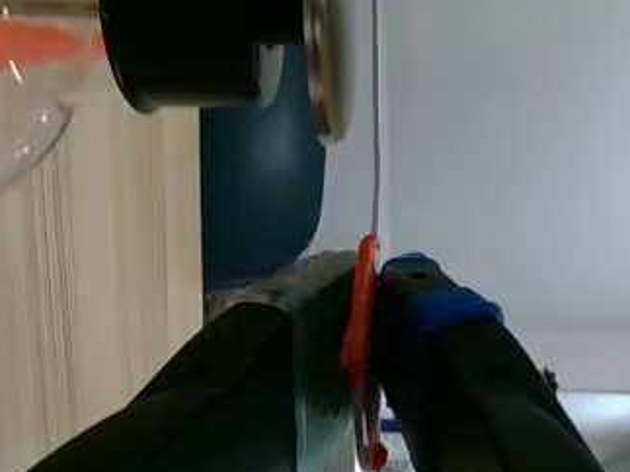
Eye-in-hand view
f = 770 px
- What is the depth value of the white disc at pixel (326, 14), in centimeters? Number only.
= 12.8
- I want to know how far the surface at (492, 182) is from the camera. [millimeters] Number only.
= 1740
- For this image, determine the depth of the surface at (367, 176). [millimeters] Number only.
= 1765
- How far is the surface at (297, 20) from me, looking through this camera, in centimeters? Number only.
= 13.8
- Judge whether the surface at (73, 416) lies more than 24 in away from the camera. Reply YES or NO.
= NO
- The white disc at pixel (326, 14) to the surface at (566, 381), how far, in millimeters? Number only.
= 2535
